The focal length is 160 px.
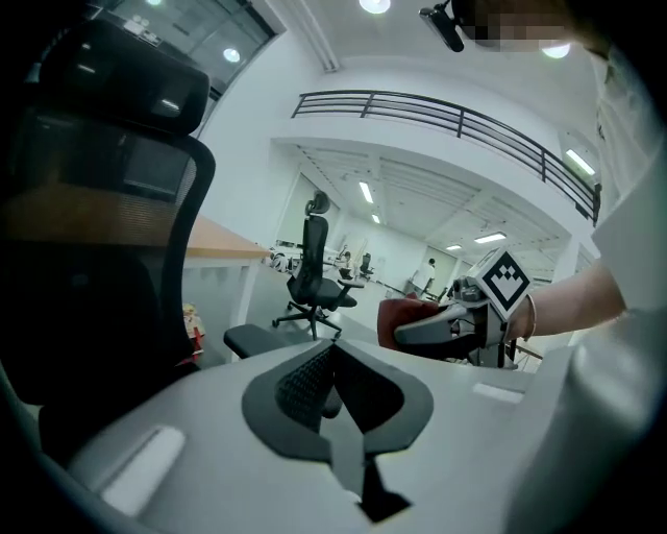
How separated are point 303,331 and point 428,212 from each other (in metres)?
4.182

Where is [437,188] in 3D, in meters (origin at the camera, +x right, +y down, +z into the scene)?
(2.006, -1.501, 2.571)

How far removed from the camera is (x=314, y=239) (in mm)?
1104

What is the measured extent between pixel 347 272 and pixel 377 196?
8.199 ft

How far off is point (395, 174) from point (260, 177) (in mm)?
2699

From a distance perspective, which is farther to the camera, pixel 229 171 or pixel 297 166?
pixel 297 166

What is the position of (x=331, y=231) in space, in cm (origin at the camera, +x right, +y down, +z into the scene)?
(-7.0, -130.0, 585.9)

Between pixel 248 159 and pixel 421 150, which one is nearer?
pixel 421 150

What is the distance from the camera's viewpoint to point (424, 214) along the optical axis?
3.976 meters

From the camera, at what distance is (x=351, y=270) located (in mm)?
5279

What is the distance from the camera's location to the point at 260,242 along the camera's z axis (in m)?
3.379

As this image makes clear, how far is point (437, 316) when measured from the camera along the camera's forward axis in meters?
0.180

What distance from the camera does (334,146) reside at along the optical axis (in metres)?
2.291

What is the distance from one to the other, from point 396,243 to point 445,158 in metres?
4.166

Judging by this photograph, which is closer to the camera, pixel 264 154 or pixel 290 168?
pixel 264 154

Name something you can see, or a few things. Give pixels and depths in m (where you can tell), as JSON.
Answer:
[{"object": "armrest", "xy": [267, 338], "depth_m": 0.279}, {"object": "office chair", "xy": [100, 240]}]

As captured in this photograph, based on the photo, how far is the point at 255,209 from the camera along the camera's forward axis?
115.12 inches

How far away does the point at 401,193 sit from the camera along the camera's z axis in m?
3.492
